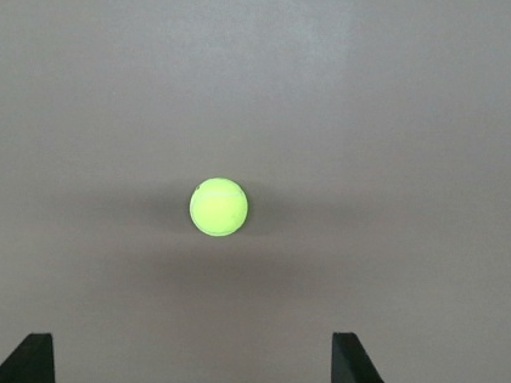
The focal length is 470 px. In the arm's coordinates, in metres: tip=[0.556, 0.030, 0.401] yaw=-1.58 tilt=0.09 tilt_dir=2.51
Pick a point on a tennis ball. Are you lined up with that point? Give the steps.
Tennis ball: at (218, 201)
Spot straight below the gripper: (232, 162)
Error right in the picture ≈ -0.010 m
Error up in the picture ≈ -0.018 m
Picture right, in the arm's axes = (cos(yaw), sin(yaw)) = (cos(-1.58), sin(-1.58)) = (-0.009, -1.000)
Picture up, in the arm's axes = (-sin(yaw), cos(yaw)) = (1.000, -0.009)
Move = error right · picture right + error up · picture up = -0.010 · (-0.009, -1.000) + (-0.018) · (1.000, -0.009) = (-0.018, 0.010) m
Target = tip + move = (0.556, 0.030) + (-0.018, 0.010) = (0.538, 0.040) m
Length of the move = √((-0.018)² + 0.010²) = 0.021 m
Lined up (within 0.02 m)? 0.021 ≥ 0.02, so no
